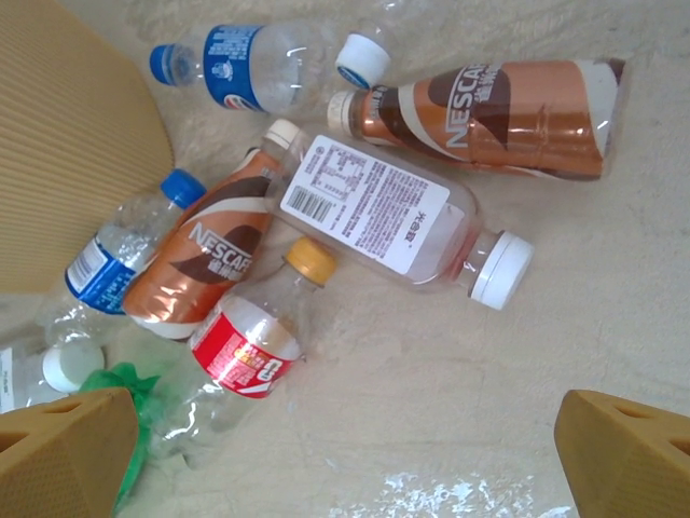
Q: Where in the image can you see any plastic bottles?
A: (367,205)
